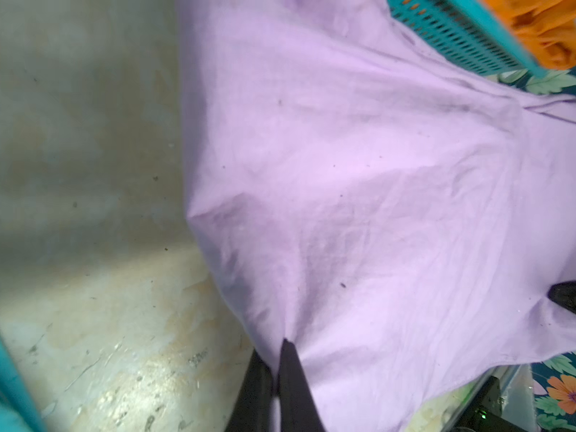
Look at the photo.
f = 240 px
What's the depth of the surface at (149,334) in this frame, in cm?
15.4 cm or so.
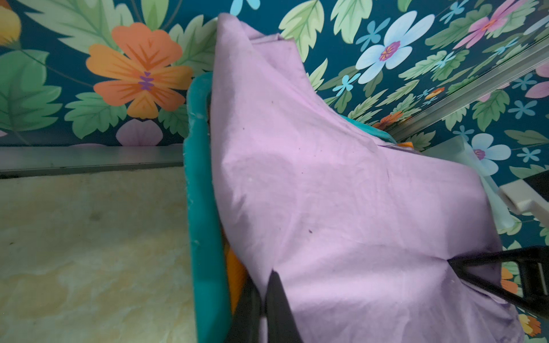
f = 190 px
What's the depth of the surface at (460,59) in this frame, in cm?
31.4 cm or so.
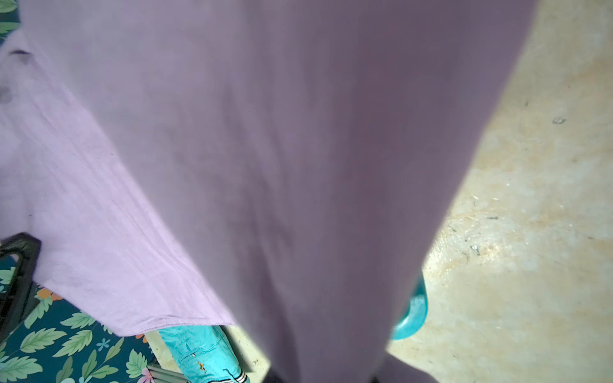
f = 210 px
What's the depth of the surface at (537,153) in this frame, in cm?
17.7 cm or so.
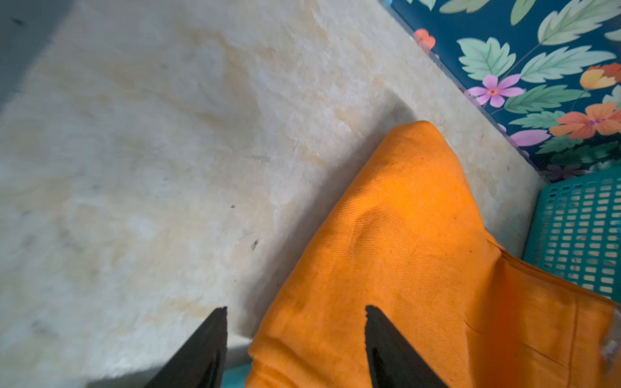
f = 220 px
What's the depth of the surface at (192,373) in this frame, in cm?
6.4 cm or so.
